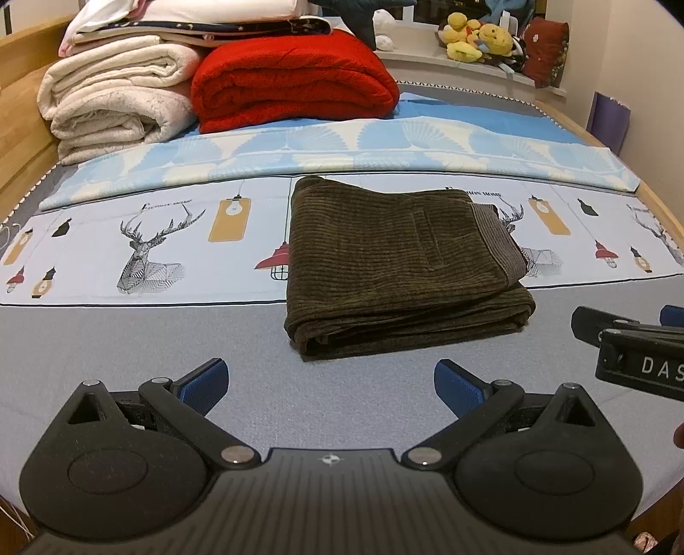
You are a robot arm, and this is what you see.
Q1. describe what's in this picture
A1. A gripper reaches over a bed where a folded garment lies on a deer-print sheet, with stacked bedding and plush toys toward the back.

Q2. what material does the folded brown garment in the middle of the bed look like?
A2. ribbed corduroy fabric

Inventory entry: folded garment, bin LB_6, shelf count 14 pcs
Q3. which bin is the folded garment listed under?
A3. It's listed under bin LB_6.

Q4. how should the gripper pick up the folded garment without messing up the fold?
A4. Grip all the layers together, lift slowly and keep it level so it doesn't unfold.

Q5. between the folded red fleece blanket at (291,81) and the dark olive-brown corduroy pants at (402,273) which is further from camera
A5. the folded red fleece blanket

